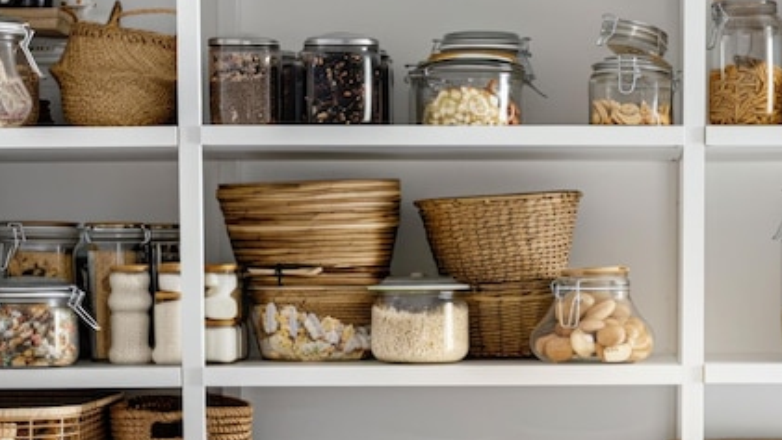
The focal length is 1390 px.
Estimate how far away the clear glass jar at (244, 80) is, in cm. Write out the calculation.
Endpoints: (244, 36), (244, 124)
Actual span ≈ 13.4 cm
Span in the image = 124 - 36 = 88 px
Distance = focal length · actual span / span in the image = 1390 · 13.4 / 88 = 211.7 cm
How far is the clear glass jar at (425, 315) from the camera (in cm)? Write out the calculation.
Endpoints: (370, 320), (469, 320)
Actual span ≈ 15.0 cm
Span in the image = 469 - 370 = 99 px
Distance = focal length · actual span / span in the image = 1390 · 15.0 / 99 = 210.6 cm
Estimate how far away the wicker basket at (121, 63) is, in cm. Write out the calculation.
Endpoints: (50, 68), (177, 67)
Actual span ≈ 19.2 cm
Span in the image = √((177 - 50)² + (68 - 67)²) = 127 px
Distance = focal length · actual span / span in the image = 1390 · 19.2 / 127 = 210.1 cm
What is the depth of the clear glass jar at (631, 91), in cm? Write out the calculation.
Endpoints: (588, 89), (674, 89)
Actual span ≈ 13.2 cm
Span in the image = 674 - 588 = 86 px
Distance = focal length · actual span / span in the image = 1390 · 13.2 / 86 = 213.3 cm
